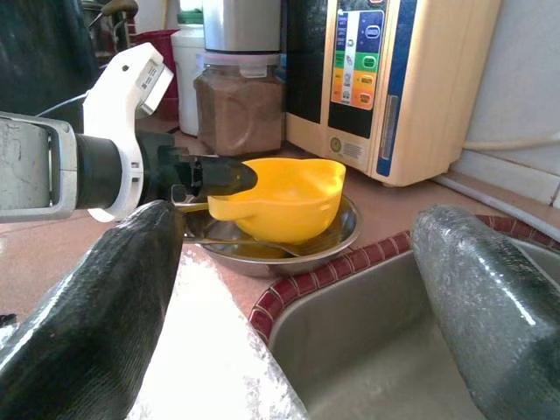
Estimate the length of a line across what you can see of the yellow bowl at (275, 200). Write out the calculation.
Actual size ≈ 11.1 cm
Endpoints: (208, 198), (339, 202)
Size in the image = √((339 - 208)² + (202 - 198)²) = 131 px
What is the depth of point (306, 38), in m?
0.46
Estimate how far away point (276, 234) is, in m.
0.29
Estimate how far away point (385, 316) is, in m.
0.37
